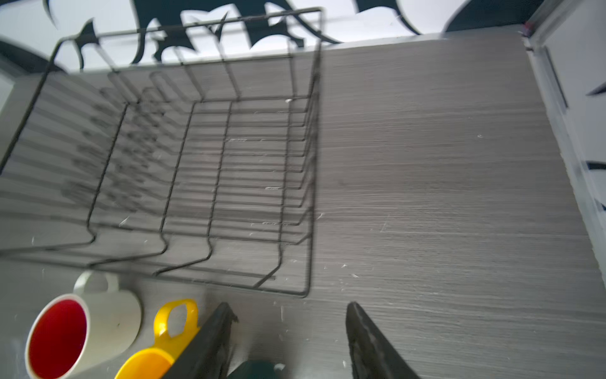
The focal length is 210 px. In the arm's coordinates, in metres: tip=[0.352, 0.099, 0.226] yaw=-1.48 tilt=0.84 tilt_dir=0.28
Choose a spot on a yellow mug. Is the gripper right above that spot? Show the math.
Yellow mug: pixel (148, 365)
Spot straight below the gripper: (319, 287)
Gap right in the image ≈ -0.189 m
Gap up in the image ≈ -0.073 m
Image right, in the arm's axes = (cos(yaw), sin(yaw)) = (cos(-1.48), sin(-1.48)) = (0.091, -0.996)
Image up, in the arm's axes = (-sin(yaw), cos(yaw)) = (0.996, 0.091)
Move = gap right × image right + gap up × image up = -0.189 × (0.091, -0.996) + (-0.073) × (0.996, 0.091) = (-0.090, 0.182) m
Target = tip + move = (0.352, 0.099) + (-0.090, 0.182) = (0.262, 0.281) m
Distance to move = √((-0.090)² + 0.182²) = 0.203 m
Lined up (within 0.02 m)? 0.203 ≥ 0.02, so no
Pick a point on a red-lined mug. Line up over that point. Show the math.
Red-lined mug: pixel (91, 329)
Spot straight below the gripper: (319, 287)
Gap right in the image ≈ -0.257 m
Gap up in the image ≈ -0.039 m
Image right, in the arm's axes = (cos(yaw), sin(yaw)) = (cos(-1.48), sin(-1.48)) = (0.091, -0.996)
Image up, in the arm's axes = (-sin(yaw), cos(yaw)) = (0.996, 0.091)
Move = gap right × image right + gap up × image up = -0.257 × (0.091, -0.996) + (-0.039) × (0.996, 0.091) = (-0.062, 0.252) m
Target = tip + move = (0.352, 0.099) + (-0.062, 0.252) = (0.290, 0.351) m
Distance to move = √((-0.062)² + 0.252²) = 0.260 m
Lined up before moving (within 0.02 m)? 0.260 ≥ 0.02, so no
